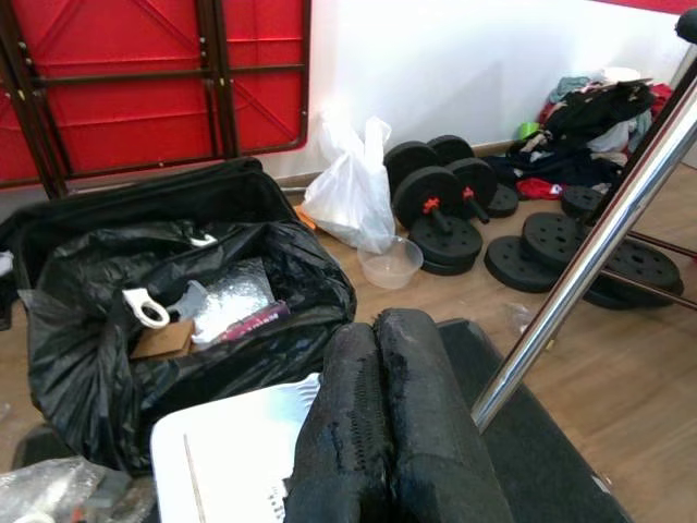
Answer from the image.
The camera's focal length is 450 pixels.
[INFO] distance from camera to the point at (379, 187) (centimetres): 116.5
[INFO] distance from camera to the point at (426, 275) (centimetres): 116.9
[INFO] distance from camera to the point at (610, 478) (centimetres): 80.8
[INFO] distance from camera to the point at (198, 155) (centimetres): 110.6
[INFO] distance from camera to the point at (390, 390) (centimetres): 7.2
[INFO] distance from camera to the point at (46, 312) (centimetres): 64.0
